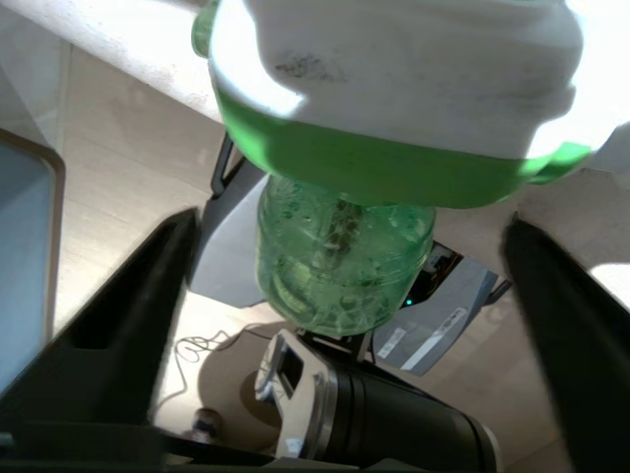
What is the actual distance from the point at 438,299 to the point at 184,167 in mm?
680

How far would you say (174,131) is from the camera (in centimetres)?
99.4

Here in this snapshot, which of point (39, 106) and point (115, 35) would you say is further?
point (39, 106)

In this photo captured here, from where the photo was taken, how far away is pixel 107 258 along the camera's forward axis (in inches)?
49.78

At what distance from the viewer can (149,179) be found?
1.082 metres

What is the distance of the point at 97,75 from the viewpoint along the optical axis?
94.5 cm

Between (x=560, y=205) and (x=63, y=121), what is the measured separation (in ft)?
3.769

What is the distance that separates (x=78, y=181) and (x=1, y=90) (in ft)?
0.841

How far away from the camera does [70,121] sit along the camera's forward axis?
1.019m

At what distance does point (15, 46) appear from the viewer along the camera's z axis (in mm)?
936

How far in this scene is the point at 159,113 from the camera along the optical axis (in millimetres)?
972

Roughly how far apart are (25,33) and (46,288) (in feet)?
2.477

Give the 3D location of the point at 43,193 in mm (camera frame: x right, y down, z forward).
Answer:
(-702, -111, 1110)

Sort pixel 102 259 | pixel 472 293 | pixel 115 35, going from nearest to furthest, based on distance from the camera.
pixel 115 35, pixel 472 293, pixel 102 259

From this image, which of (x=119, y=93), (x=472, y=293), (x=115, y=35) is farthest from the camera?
(x=119, y=93)

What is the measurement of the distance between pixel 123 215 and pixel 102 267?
233mm

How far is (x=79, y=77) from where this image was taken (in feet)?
3.123

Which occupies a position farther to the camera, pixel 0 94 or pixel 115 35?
pixel 0 94

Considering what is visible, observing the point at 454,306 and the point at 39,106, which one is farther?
the point at 39,106

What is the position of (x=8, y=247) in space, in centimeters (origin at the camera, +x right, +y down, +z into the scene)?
(-75.0, 2.8, 104.8)

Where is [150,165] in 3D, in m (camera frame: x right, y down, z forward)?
(-0.404, -0.173, 1.057)

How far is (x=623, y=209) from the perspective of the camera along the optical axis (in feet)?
0.417

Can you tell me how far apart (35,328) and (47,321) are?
7.0 cm
